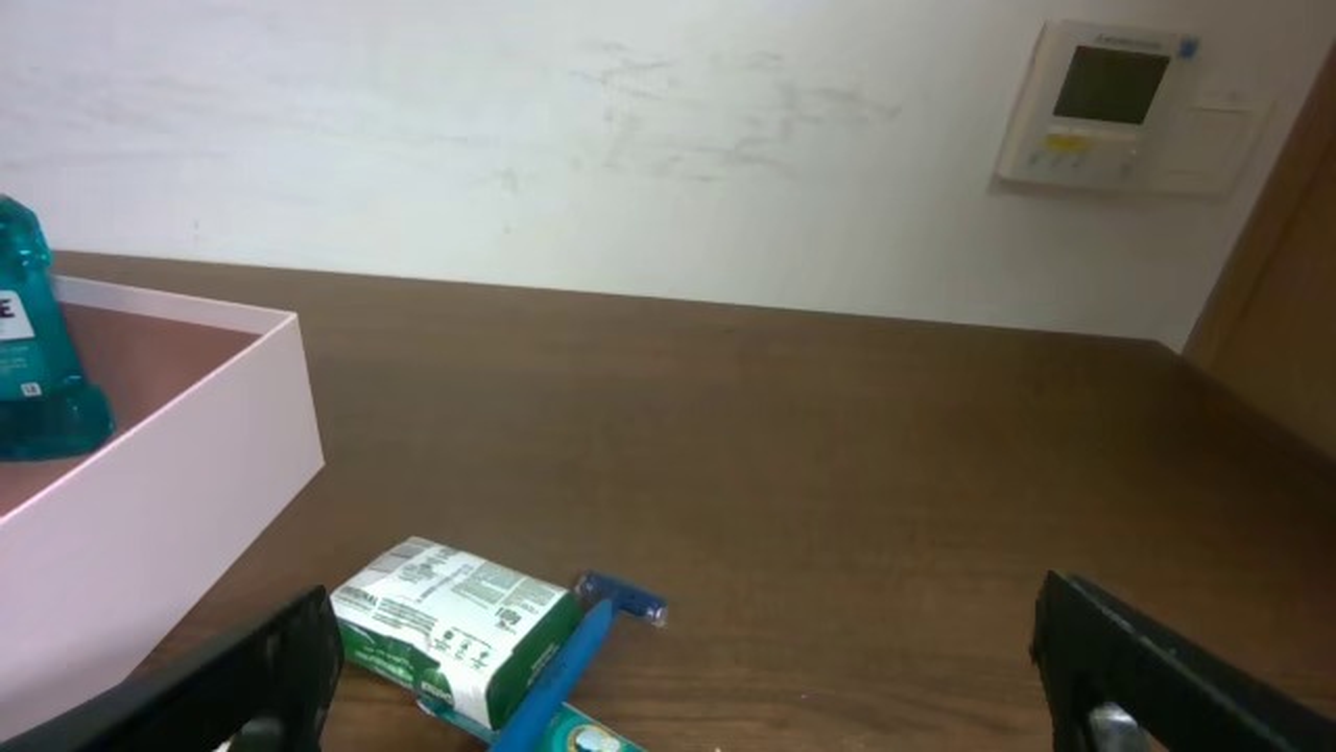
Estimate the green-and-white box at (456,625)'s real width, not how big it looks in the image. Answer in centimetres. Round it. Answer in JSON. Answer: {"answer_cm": 5}
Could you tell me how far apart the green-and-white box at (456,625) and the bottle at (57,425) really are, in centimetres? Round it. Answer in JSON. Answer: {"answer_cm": 26}
